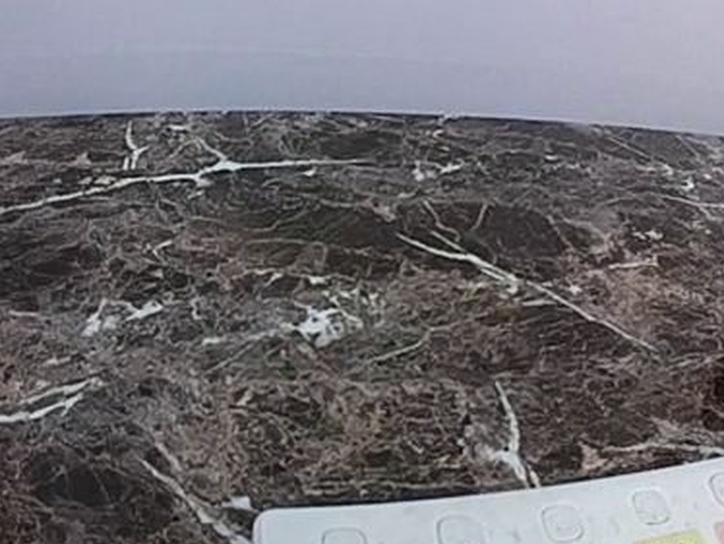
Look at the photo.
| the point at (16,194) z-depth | 40 centimeters |
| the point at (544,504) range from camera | 24 centimeters |
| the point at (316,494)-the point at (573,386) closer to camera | the point at (316,494) |
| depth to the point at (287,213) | 42 centimeters |
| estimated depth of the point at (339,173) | 46 centimeters |
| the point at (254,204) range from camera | 42 centimeters |
